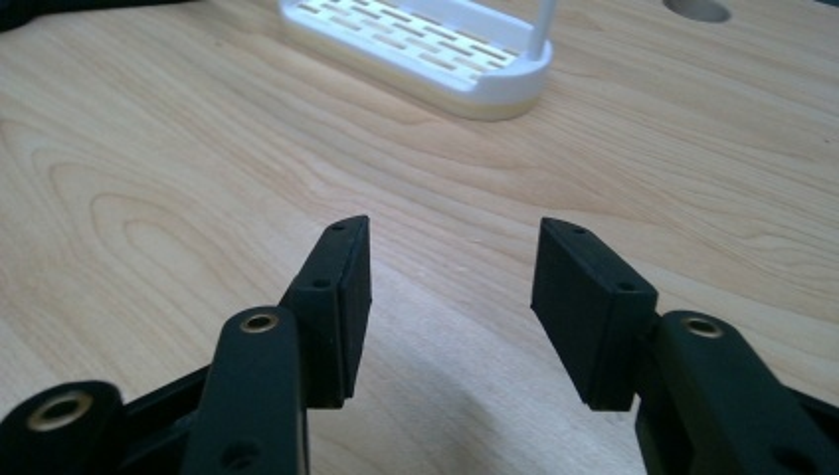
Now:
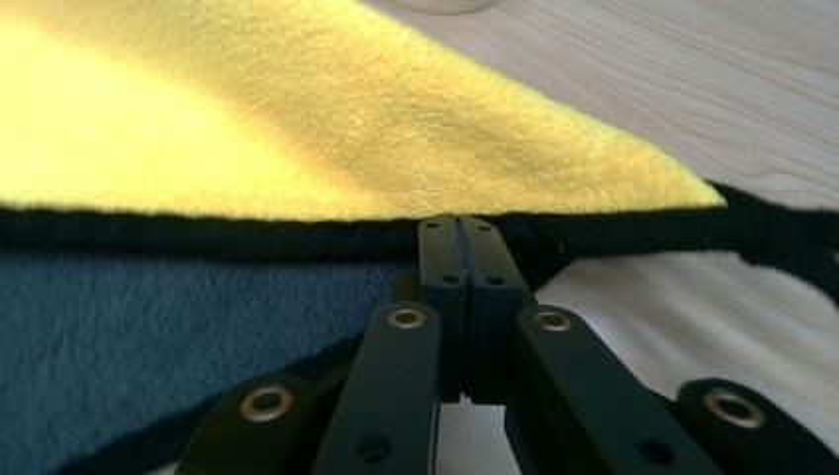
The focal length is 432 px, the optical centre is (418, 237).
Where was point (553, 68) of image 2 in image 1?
[577, 159]
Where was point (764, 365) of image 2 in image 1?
hidden
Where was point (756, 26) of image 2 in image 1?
[735, 124]
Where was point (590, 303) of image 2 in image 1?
hidden
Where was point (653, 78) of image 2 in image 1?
[658, 164]
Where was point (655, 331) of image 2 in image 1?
hidden
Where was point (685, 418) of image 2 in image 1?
on the gripper
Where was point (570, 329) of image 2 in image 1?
on the gripper
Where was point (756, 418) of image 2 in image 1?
on the gripper
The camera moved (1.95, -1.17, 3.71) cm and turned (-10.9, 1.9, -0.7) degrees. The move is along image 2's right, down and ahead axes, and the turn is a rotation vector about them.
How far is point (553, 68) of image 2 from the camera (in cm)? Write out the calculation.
Same point in image 1: (577, 159)
Lens distortion: small
Without the rotation = (577, 159) rotated by (10.9, -1.9, 0.7) degrees = (570, 74)
Disparity in x = 570 - 553 = 17 px
Pixels from centre = 570 - 418 = 152 px
Depth = (focal length * move right - pixels from centre * move ahead) / disparity = (432 * 1.95 - 152 * 3.71) / 17 = (842.4 - 563.92) / 17 = 278.48 / 17 = 16.4 cm
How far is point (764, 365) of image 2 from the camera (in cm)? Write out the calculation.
Same point in image 1: hidden, so can't triangulate
Depth by eye ~ 11.1 cm
